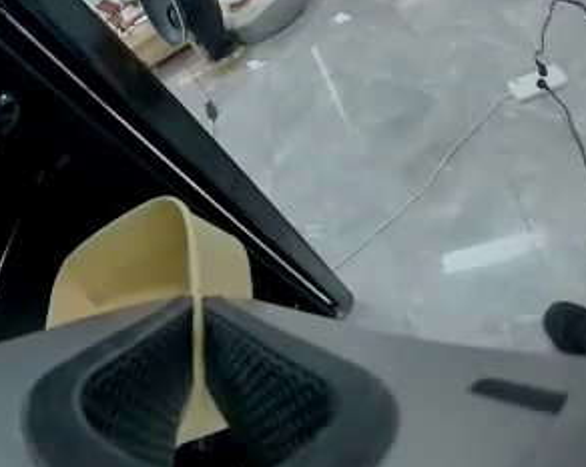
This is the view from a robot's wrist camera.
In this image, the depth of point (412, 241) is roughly 99cm.
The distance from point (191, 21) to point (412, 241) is 171cm.
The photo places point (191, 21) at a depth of 150cm.
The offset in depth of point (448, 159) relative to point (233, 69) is -77cm.
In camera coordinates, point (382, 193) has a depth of 108cm.
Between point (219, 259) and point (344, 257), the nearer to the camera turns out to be point (219, 259).
